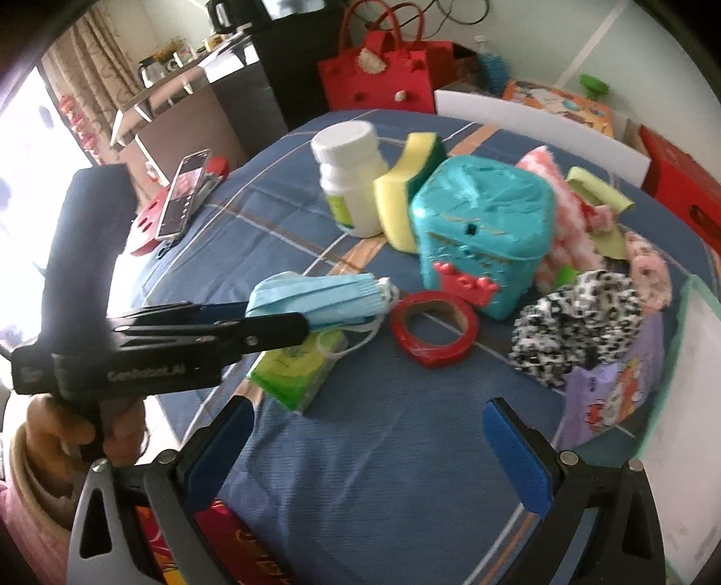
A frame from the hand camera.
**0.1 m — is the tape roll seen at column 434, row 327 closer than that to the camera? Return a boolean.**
False

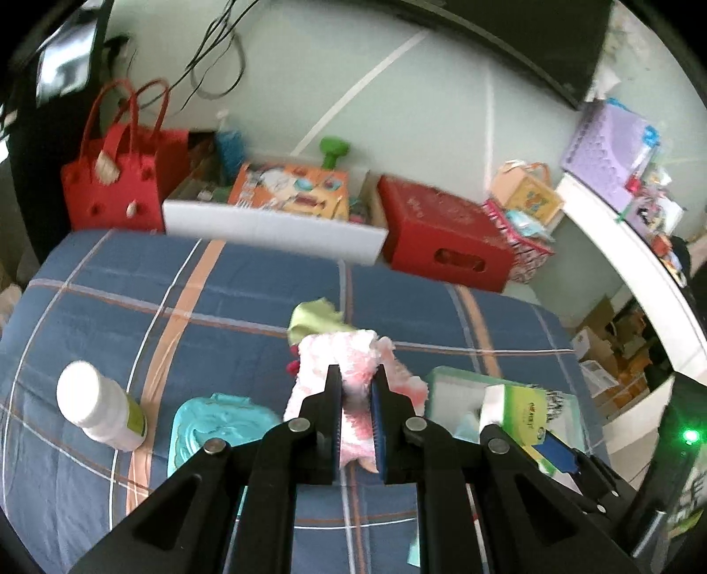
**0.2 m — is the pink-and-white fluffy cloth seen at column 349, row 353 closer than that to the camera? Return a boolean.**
True

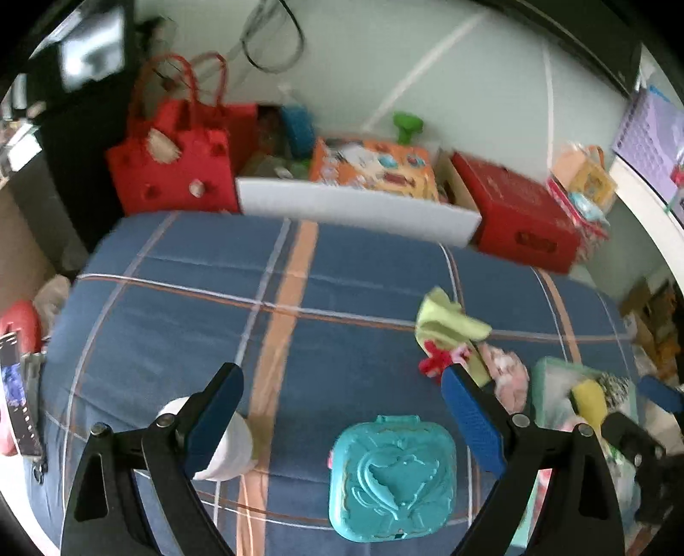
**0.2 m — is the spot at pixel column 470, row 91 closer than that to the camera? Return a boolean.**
False

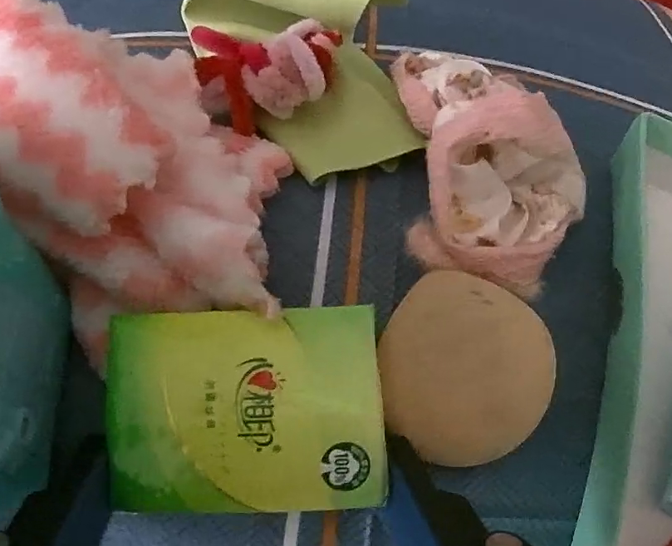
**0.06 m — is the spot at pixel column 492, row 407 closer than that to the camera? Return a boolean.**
False

